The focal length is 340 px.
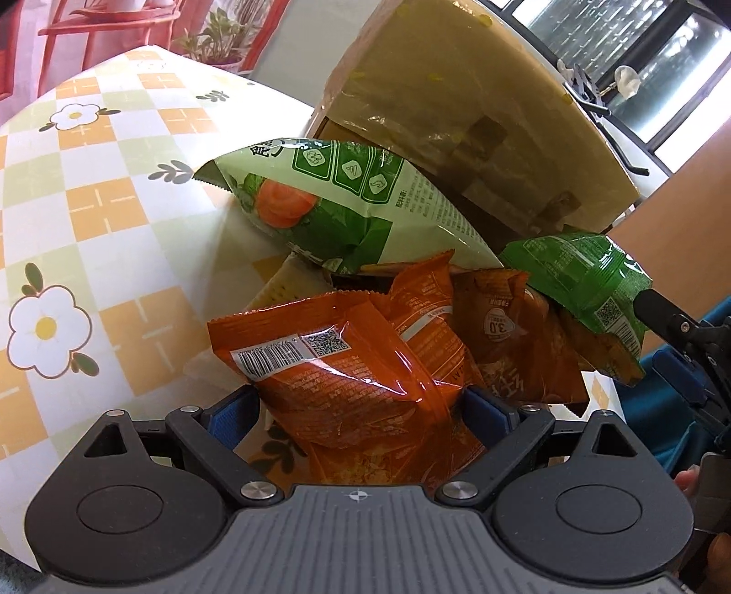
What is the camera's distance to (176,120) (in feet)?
0.804

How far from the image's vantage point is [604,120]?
3.902ft

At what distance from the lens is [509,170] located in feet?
0.761

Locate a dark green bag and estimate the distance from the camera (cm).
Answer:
(584, 279), 15.5 cm

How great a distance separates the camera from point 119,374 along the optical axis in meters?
0.130

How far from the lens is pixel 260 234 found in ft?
0.744

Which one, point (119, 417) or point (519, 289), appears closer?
point (119, 417)

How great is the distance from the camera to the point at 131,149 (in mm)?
199

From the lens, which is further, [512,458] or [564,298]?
[564,298]

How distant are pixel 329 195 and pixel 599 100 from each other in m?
1.655

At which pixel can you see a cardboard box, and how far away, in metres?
(465,114), 0.200 metres

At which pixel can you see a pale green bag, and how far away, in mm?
(347, 201), 150 mm

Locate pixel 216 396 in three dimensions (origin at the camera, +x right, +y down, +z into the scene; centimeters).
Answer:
(-7.1, 4.1, 15.3)

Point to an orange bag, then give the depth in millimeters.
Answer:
[338, 366], 119 millimeters

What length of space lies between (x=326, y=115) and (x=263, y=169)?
96 millimetres

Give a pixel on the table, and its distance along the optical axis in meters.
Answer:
[105,215], 0.163 meters

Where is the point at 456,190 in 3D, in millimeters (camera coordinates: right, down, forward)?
(73, -95, 248)

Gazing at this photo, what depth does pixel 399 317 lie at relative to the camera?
146 mm

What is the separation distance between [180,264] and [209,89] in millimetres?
270

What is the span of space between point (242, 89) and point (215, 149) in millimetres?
165

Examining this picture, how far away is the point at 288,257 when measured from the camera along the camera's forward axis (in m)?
0.224

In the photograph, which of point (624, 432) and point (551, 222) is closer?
point (624, 432)
